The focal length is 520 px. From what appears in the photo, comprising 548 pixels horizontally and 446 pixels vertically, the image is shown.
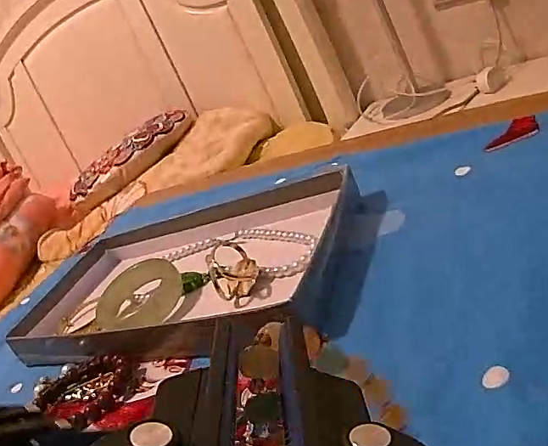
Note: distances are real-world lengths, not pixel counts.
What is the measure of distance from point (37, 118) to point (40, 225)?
609 mm

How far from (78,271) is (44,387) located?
0.18m

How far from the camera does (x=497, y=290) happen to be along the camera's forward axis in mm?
260

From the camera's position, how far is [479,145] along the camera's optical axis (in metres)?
0.41

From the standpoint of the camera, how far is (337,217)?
1.175 ft

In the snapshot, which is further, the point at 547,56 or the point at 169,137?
the point at 169,137

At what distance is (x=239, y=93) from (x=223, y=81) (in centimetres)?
5.5

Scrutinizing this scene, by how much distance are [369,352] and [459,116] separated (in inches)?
12.79

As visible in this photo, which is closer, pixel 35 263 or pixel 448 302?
pixel 448 302

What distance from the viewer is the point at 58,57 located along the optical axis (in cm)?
156.9

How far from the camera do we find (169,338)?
33.1cm

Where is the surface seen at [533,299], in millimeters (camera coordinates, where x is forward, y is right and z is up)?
(240, 131, -39)

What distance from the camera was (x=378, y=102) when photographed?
1209 mm

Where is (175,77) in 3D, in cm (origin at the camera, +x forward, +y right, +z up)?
(141.5, -27.6, 40.7)

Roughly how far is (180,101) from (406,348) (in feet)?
4.29

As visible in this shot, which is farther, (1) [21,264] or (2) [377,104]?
(1) [21,264]

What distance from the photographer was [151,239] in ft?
1.72

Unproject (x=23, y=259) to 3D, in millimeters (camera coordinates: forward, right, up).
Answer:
(1293, -672, -102)

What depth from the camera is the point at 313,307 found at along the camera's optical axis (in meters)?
0.30

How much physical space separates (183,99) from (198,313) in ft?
3.80

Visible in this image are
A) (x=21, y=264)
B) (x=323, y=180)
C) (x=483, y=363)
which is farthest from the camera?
(x=21, y=264)

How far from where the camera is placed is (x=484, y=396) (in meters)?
0.21

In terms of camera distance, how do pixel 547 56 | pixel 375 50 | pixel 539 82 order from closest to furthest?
pixel 539 82 < pixel 547 56 < pixel 375 50
